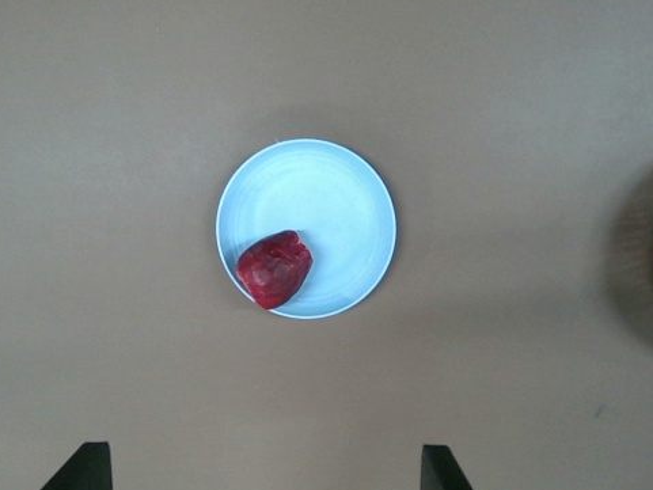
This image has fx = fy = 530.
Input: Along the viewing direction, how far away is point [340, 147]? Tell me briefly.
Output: About 0.580 metres from the camera.
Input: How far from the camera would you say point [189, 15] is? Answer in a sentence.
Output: Its depth is about 0.586 metres.
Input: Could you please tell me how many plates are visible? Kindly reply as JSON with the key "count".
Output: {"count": 1}
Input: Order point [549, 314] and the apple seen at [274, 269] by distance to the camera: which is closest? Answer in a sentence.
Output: It's the apple seen at [274, 269].
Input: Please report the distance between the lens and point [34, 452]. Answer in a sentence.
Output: The depth is 0.648 metres.
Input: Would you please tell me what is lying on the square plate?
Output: The plate is actually round, and a dark red, apple-like object is lying on it.
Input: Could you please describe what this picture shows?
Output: A dark red, apple-like object rests near the edge of a round light blue plate on a plain greyish-brown surface, with two dark gripper tips at the bottom and a blurry brown object at the right edge.
